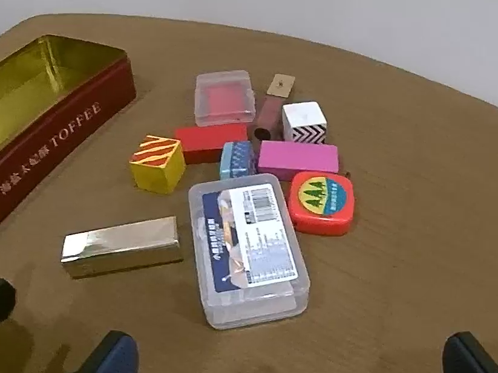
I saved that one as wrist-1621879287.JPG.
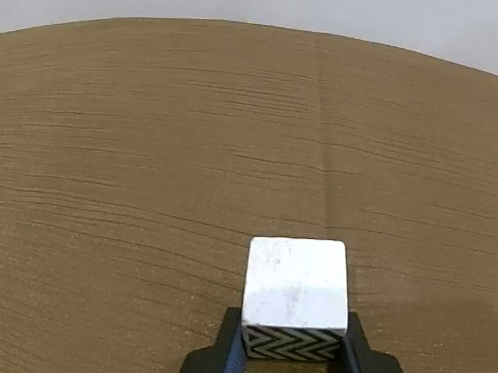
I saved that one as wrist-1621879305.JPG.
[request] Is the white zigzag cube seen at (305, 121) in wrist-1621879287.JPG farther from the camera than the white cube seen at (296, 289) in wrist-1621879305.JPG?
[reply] Yes
